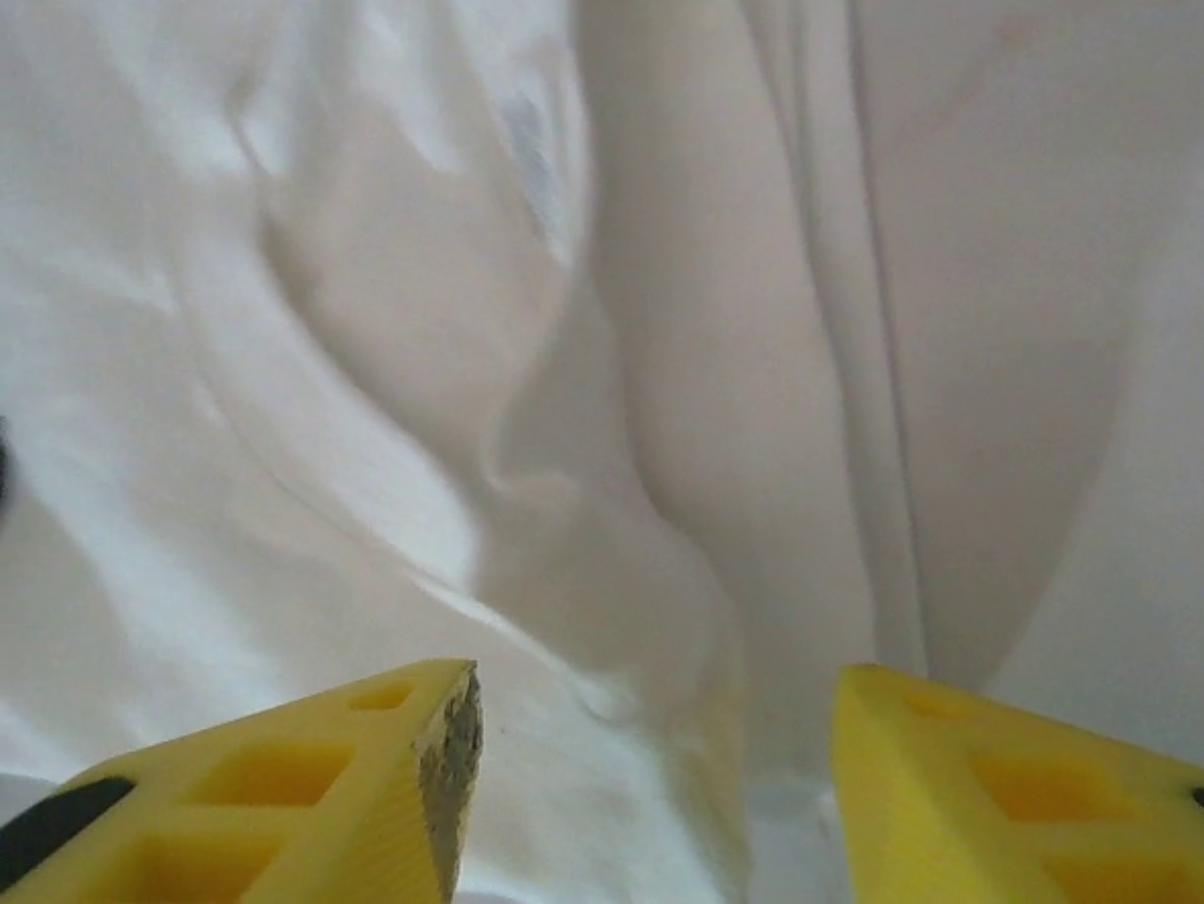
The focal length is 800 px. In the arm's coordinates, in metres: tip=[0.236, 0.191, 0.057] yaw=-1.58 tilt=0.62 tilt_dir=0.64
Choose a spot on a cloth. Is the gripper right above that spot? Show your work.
Cloth: at (691, 539)
Where the gripper would land: (749, 629)
Error right in the image ≈ -0.011 m
Error up in the image ≈ 0.014 m
Image right, in the arm's axes = (cos(yaw), sin(yaw)) = (cos(-1.58), sin(-1.58)) = (-0.009, -1.000)
Image up, in the arm's axes = (-sin(yaw), cos(yaw)) = (1.000, -0.009)
Move = error right × image right + error up × image up = -0.011 × (-0.009, -1.000) + 0.014 × (1.000, -0.009) = (0.014, 0.011) m
Target = tip + move = (0.236, 0.191) + (0.014, 0.011) = (0.250, 0.202) m
Distance to move = √(0.014² + 0.011²) = 0.018 m
Lined up (within 0.02 m)? 0.018 < 0.02, so yes
